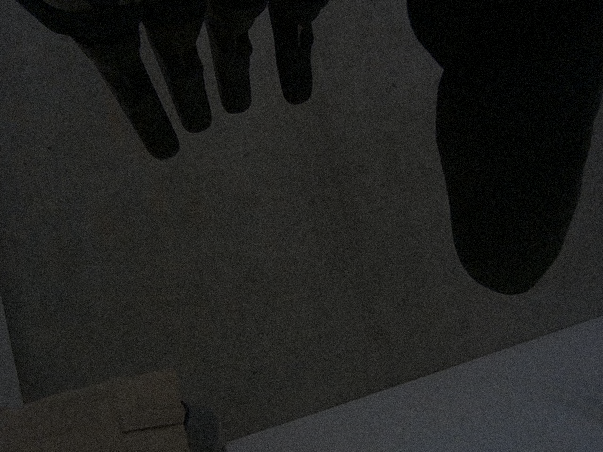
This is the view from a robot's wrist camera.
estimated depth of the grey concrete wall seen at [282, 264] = 68.0 cm
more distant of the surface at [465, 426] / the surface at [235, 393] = the surface at [235, 393]
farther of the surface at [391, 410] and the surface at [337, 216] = the surface at [337, 216]
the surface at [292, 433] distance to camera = 61.5 cm
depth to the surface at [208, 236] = 65.9 cm
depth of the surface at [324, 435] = 58.3 cm
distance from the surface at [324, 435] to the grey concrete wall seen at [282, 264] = 29.0 cm
